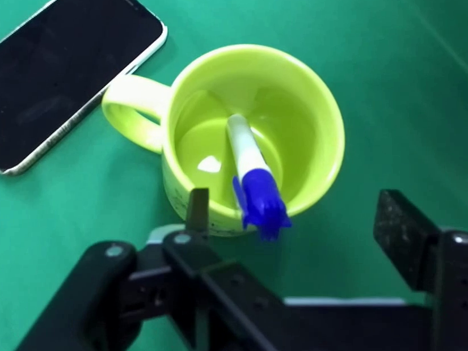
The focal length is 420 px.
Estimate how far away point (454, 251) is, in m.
0.114
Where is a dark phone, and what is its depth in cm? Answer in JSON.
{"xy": [15, 101], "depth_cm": 26.6}
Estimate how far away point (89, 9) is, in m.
0.290
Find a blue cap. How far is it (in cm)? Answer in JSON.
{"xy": [262, 206], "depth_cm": 15.9}
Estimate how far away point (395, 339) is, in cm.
8.5
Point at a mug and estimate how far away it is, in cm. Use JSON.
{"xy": [249, 81], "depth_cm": 22.4}
